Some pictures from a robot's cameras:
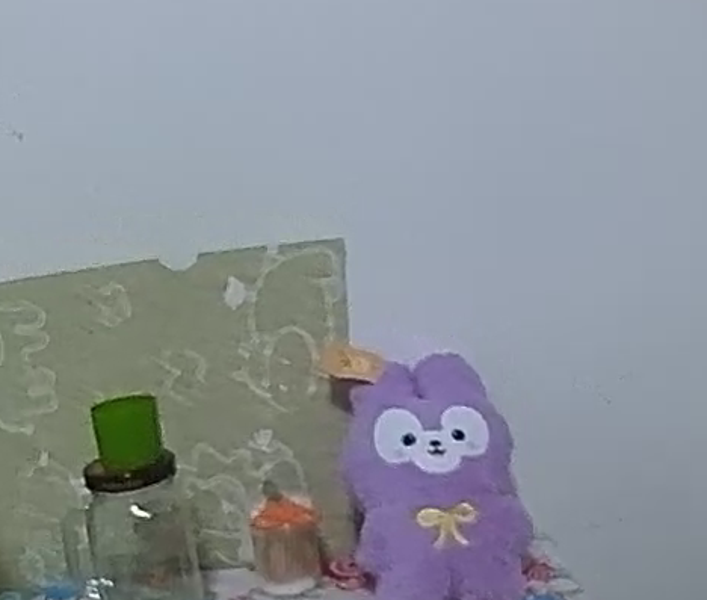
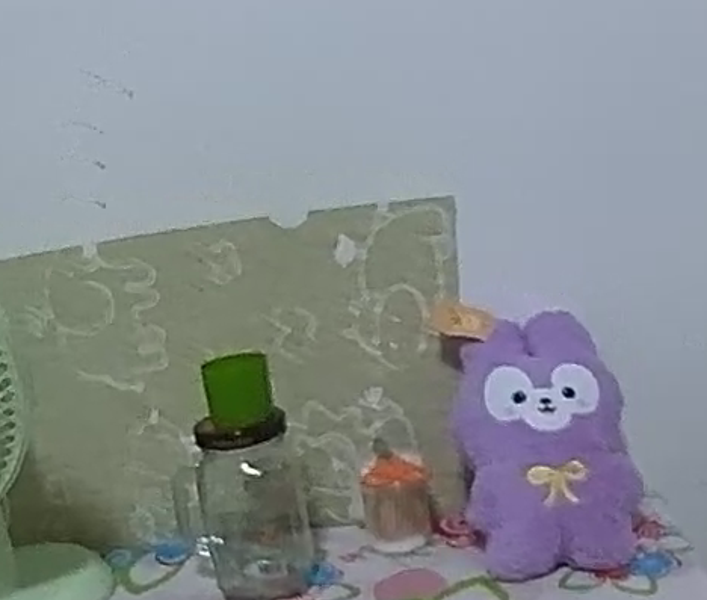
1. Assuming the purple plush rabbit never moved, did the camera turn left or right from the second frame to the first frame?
right
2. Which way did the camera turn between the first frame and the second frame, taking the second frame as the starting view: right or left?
right
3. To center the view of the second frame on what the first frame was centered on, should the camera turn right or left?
right
